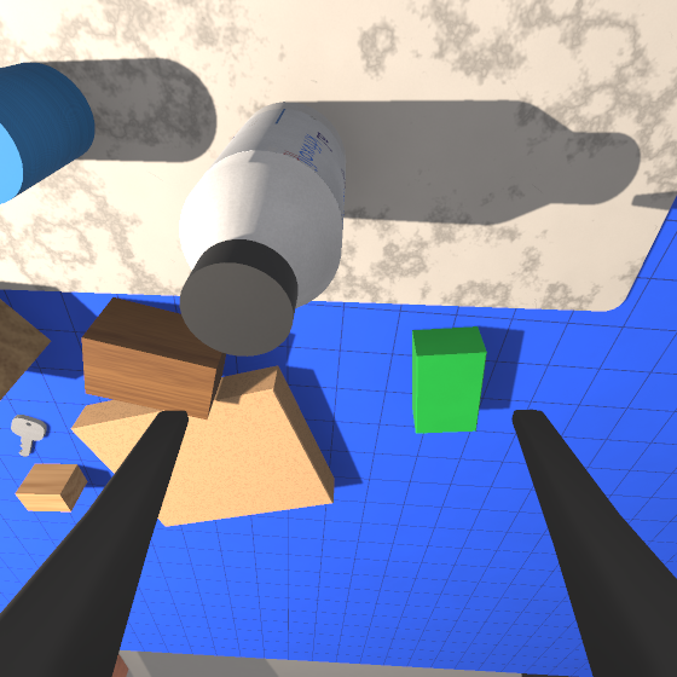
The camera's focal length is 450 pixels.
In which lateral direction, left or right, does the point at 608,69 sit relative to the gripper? right
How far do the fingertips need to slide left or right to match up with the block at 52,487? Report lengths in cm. 23.4 centimeters to the left
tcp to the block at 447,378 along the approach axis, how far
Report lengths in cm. 13.2 centimeters
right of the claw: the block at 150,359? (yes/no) no
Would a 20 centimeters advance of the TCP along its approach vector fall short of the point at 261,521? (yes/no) no
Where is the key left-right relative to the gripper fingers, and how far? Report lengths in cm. 24.5 centimeters to the left
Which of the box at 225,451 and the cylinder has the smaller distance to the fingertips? the cylinder
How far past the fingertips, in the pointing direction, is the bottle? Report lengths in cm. 4.4 centimeters
